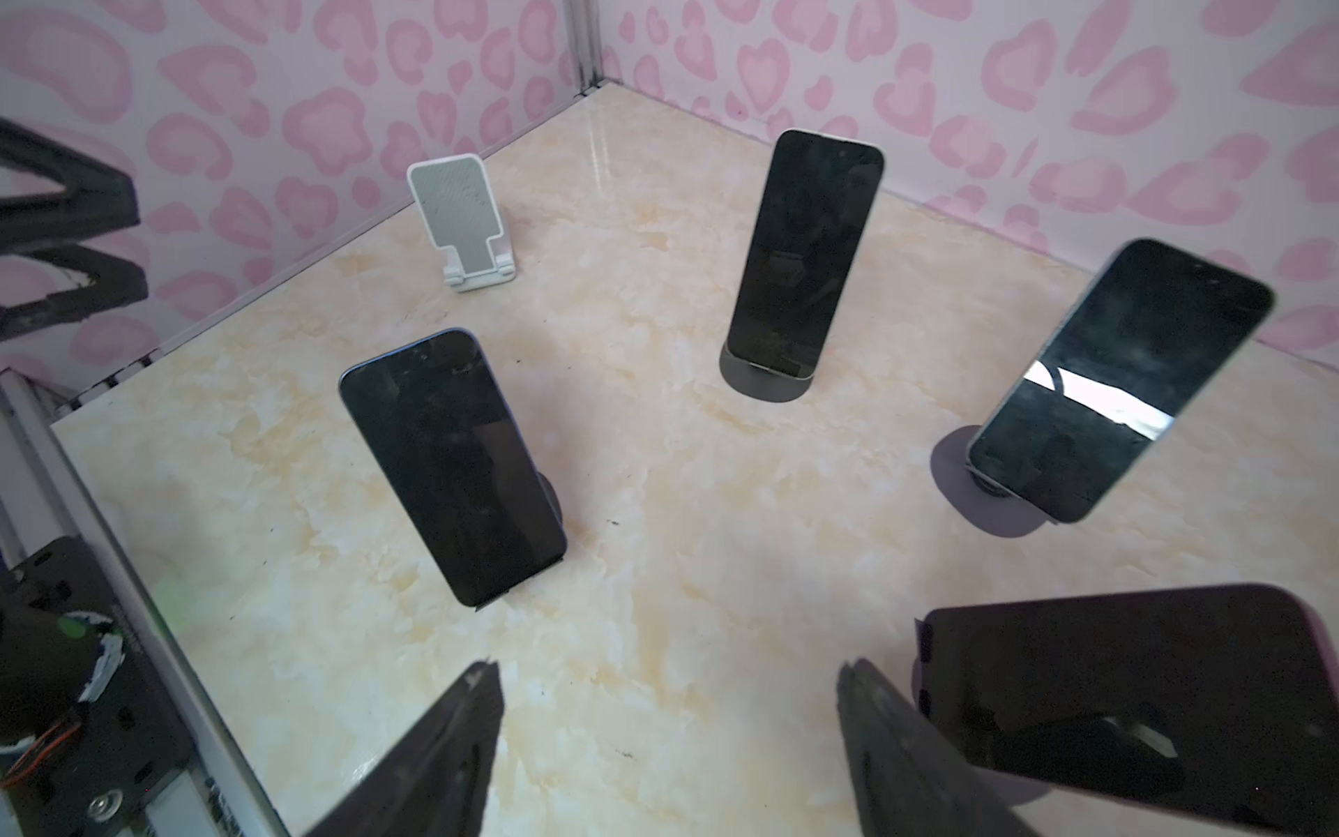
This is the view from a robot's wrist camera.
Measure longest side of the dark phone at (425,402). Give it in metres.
0.14 m or so.
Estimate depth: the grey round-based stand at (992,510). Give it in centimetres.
I'd estimate 34 cm.
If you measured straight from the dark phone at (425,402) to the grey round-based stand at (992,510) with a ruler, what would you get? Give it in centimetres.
Looks like 38 cm.
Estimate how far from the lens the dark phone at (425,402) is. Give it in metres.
0.25 m from the camera.
